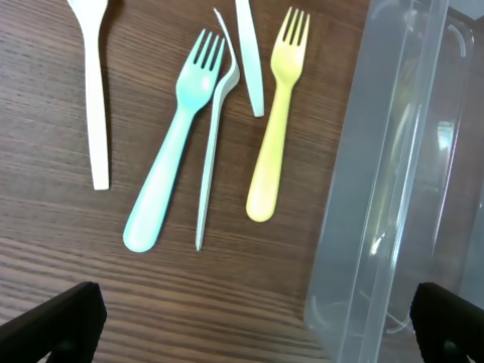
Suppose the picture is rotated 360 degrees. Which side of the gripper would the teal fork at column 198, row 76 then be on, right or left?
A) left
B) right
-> A
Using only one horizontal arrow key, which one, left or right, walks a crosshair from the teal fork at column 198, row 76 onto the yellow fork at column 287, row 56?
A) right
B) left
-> A
